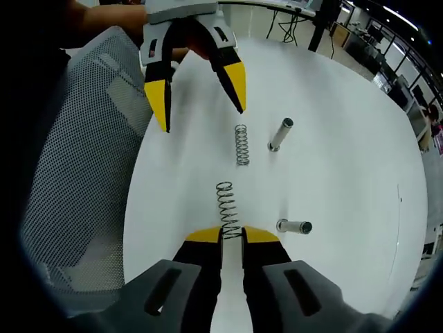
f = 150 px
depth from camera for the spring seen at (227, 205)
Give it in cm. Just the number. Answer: 16.8
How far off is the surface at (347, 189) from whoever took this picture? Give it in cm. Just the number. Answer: 17.3
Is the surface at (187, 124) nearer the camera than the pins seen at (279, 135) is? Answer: No.
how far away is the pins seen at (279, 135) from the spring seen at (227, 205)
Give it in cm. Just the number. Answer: 10.2
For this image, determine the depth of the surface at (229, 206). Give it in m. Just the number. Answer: 0.167
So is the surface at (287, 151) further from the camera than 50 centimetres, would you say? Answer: No.
